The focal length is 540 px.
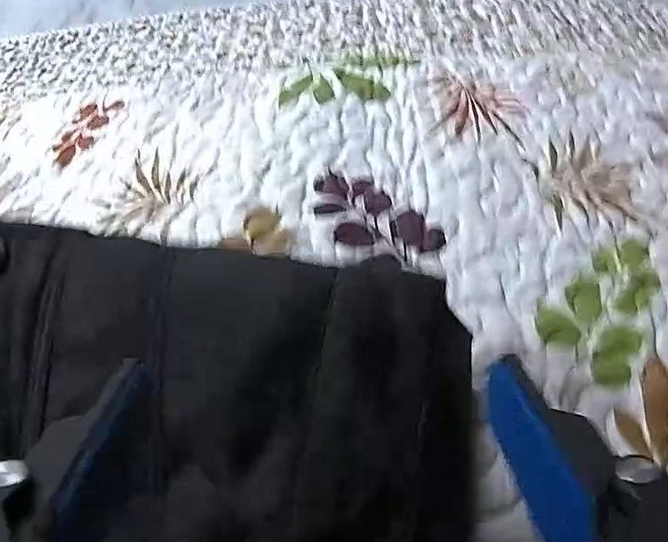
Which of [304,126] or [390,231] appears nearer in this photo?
[390,231]

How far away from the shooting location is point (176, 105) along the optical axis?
1.398 feet

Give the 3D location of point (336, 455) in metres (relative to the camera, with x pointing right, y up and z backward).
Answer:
(0.001, -0.054, -0.151)

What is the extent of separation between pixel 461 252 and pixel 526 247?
0.04 metres

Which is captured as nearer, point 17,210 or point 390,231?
point 390,231

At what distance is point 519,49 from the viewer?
1.413 ft

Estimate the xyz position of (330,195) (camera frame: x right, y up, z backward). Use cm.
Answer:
(-0.2, 4.5, -32.1)

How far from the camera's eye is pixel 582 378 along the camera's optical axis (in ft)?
0.74

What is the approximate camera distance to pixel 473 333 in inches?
9.86

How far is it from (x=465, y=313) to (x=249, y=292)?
0.398 feet

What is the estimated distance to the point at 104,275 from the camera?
182mm

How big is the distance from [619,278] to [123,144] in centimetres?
36.7

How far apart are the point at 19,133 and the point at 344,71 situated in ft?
1.03

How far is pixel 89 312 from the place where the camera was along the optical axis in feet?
0.57

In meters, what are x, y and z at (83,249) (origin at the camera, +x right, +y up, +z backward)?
(-0.094, 0.007, -0.188)

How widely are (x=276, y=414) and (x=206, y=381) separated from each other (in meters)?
0.02

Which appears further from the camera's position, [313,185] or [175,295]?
[313,185]

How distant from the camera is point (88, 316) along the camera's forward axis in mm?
173

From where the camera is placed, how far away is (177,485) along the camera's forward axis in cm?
14.5

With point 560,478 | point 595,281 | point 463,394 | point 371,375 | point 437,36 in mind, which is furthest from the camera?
point 437,36

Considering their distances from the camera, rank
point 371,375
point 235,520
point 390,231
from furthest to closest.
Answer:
point 390,231 → point 371,375 → point 235,520

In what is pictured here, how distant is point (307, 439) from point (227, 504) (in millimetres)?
30

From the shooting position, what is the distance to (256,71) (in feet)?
1.50
